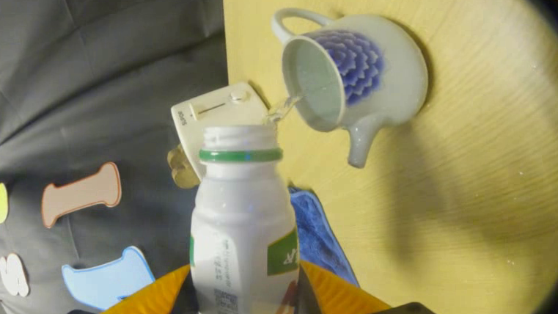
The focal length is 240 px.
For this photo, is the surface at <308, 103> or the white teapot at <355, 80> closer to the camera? Looking at the surface at <308, 103> and the white teapot at <355, 80>, what sits nearer the lens is the white teapot at <355, 80>.
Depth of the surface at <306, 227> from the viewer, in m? The estimated depth of the surface at <306, 227> from the camera is 0.383 m.
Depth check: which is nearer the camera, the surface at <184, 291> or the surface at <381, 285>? In the comparison between the surface at <184, 291> and the surface at <381, 285>, the closer to the camera is the surface at <184, 291>.
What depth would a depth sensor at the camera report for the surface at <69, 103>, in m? The surface at <69, 103> appears at a camera distance of 0.483 m.
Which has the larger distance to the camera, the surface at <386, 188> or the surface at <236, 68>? In terms of distance to the camera, between the surface at <386, 188> and the surface at <236, 68> the larger belongs to the surface at <236, 68>.
